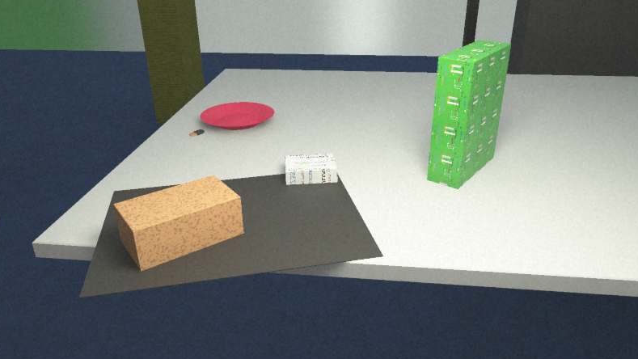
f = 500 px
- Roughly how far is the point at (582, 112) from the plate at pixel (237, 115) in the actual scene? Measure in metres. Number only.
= 0.83
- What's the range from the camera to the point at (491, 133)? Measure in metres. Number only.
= 0.93
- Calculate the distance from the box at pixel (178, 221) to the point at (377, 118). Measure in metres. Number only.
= 0.64
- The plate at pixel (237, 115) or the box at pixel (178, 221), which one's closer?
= box
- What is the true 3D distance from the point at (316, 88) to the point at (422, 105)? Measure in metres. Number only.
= 0.31
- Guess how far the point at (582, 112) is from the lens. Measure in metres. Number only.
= 1.21
